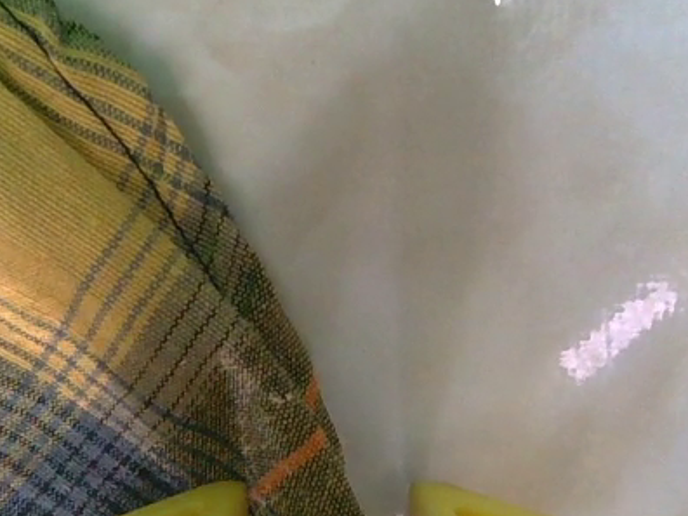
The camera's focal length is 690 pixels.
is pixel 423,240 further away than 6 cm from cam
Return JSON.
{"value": true}

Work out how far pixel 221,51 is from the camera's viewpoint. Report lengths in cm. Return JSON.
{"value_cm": 7.9}

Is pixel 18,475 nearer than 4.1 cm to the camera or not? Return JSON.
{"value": false}

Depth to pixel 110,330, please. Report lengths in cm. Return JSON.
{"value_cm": 8.3}

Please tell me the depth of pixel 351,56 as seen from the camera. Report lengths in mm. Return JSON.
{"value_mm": 79}

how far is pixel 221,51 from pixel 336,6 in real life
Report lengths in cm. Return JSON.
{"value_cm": 1.4}

